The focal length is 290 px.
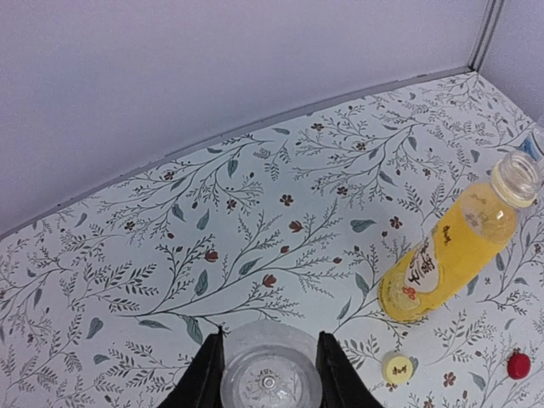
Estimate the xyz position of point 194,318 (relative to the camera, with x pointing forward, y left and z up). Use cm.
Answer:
(29.0, 8.1, -12.8)

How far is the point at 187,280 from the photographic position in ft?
1.03

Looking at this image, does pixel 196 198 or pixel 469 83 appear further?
pixel 469 83

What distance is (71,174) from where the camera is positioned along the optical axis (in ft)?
1.25

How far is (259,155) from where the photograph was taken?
41.4 centimetres

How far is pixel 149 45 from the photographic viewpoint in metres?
0.30

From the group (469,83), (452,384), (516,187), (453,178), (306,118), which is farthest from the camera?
(469,83)

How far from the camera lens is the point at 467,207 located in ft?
0.49

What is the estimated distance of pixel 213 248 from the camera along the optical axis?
13.26 inches

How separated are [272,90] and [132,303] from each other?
365 mm

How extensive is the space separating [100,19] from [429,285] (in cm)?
41.5

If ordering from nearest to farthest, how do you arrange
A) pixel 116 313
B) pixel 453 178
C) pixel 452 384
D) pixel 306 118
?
pixel 452 384
pixel 116 313
pixel 453 178
pixel 306 118

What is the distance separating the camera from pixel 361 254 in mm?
320

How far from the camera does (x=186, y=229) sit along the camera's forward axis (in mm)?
353

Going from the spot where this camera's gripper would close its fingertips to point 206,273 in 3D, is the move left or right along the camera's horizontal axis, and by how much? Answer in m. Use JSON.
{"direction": "left", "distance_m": 0.071}

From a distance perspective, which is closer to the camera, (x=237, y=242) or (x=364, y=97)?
(x=237, y=242)

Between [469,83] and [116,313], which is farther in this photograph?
[469,83]

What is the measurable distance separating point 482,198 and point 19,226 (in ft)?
2.00

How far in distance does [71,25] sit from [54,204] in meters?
0.29

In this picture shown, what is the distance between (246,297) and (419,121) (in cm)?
39.9

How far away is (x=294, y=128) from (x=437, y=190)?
234 millimetres

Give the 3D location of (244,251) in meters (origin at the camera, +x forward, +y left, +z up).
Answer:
(0.333, 0.029, -0.059)

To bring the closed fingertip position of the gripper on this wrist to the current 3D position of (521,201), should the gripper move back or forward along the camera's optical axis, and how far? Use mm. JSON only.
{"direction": "forward", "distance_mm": 21}

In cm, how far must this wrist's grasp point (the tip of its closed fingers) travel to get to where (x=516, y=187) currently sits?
14.4

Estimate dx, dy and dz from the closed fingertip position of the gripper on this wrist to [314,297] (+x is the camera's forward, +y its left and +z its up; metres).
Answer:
(0.203, -0.048, -0.053)

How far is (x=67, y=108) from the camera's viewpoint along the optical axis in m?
0.30

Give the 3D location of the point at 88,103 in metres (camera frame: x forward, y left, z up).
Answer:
(0.317, 0.237, 0.127)
